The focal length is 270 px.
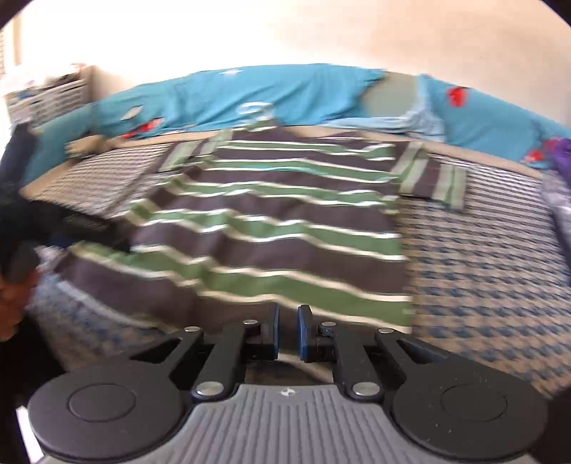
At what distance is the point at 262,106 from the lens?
557mm

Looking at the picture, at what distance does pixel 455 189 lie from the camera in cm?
35.3

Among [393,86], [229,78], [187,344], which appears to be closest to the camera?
[187,344]

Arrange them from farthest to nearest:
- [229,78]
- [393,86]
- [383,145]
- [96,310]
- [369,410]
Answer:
[229,78] → [393,86] → [383,145] → [96,310] → [369,410]

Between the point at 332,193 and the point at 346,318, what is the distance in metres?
0.194

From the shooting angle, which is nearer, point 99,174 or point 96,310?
point 96,310

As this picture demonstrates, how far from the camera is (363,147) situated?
471 millimetres

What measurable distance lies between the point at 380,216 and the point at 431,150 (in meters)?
0.330

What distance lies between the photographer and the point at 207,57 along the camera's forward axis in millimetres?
584

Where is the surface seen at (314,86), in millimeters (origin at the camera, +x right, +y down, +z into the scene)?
(61, -361, 518)

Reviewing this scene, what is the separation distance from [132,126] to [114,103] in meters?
0.123

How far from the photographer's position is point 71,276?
23.1 centimetres

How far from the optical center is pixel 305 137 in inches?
19.78

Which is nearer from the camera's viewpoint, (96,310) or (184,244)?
(96,310)

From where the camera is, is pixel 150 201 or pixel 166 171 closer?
pixel 150 201

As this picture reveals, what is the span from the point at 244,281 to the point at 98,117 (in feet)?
2.742

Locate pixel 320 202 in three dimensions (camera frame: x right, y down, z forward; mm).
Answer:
(41, -56, 327)

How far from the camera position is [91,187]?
17.04 inches

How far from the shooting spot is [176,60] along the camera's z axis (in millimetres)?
595

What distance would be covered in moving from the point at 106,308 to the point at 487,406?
275mm

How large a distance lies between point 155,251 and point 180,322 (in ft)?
0.326

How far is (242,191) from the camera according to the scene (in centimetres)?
35.1

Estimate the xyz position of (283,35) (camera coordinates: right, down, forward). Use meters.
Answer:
(-0.009, -0.543, 0.524)
